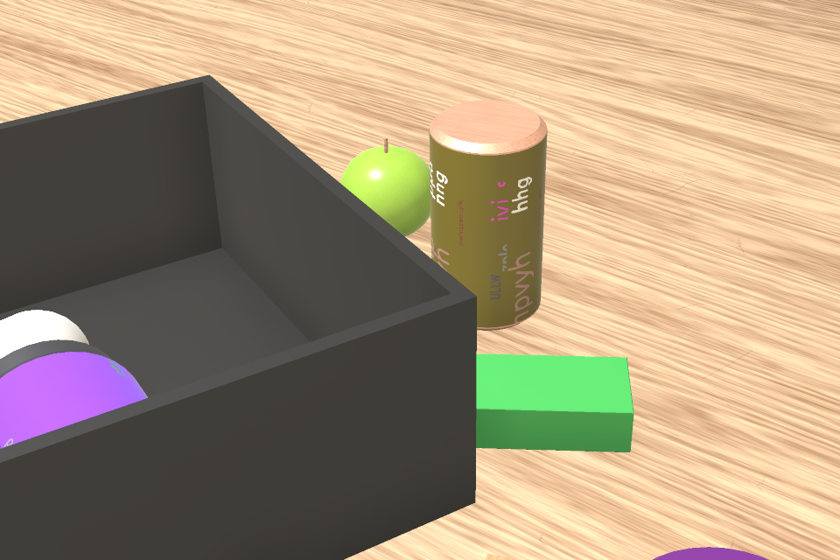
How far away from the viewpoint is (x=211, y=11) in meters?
1.212

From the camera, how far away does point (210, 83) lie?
0.755m

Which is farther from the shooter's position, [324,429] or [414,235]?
[414,235]

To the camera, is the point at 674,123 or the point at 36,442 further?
the point at 674,123

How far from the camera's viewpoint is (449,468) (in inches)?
23.18

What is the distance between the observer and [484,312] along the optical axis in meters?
0.725

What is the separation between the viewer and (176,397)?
48.9cm

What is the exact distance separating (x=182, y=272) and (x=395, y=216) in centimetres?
14.0

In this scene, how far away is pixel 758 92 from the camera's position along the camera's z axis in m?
1.024

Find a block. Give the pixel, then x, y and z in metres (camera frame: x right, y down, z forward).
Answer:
(554, 402), at (0.068, 0.063, 0.633)

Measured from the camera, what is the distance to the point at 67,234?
29.78 inches

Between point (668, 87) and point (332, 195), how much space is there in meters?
0.489

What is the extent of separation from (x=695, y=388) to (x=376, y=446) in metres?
0.214

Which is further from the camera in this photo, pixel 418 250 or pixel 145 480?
pixel 418 250

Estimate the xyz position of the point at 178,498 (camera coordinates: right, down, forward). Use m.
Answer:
(-0.099, 0.089, 0.510)

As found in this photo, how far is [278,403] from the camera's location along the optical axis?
20.27 inches

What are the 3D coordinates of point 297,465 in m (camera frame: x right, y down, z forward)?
(-0.053, 0.080, 0.537)

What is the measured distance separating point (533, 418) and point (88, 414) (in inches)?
8.80
